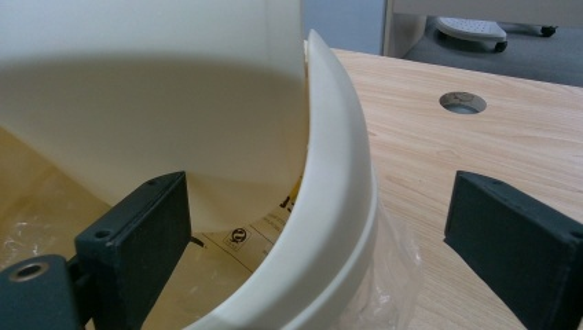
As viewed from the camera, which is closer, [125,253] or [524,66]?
[125,253]

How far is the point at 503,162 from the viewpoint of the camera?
26.7 centimetres

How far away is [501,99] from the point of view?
338 mm

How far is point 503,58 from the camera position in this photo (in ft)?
5.00

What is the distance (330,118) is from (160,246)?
55 mm

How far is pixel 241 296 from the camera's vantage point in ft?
0.20

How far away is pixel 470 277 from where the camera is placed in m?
0.20

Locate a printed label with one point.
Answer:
(253,230)

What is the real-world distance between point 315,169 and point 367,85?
1.181ft

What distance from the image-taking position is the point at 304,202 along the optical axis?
6.6 cm

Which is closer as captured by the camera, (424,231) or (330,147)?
(330,147)

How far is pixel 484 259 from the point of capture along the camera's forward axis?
0.268 feet

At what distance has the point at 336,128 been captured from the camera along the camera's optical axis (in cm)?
7.3

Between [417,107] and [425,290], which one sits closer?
[425,290]

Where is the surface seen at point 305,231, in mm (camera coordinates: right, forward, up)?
(3, 64, -14)

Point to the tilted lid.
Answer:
(151, 103)

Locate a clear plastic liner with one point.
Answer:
[392, 274]

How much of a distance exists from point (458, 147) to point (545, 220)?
24.8 centimetres

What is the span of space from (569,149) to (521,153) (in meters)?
0.04

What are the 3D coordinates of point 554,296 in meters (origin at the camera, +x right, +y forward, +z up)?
(0.056, 0.063, -0.028)
